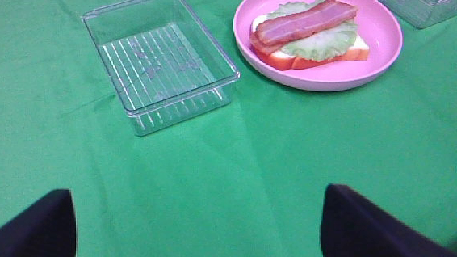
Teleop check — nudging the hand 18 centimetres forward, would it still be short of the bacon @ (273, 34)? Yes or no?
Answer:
yes
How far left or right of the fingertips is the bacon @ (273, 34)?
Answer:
right: 4.0 inches
